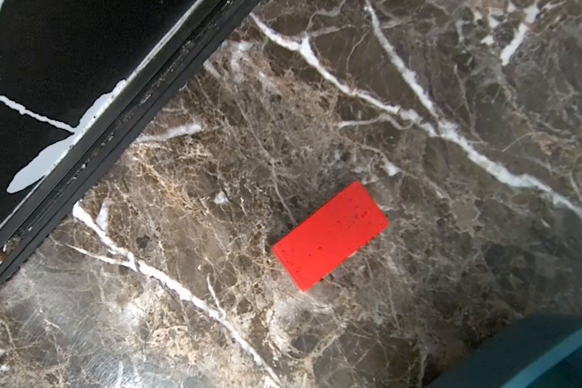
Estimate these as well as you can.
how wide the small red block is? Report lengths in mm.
29 mm
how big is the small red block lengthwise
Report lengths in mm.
57 mm
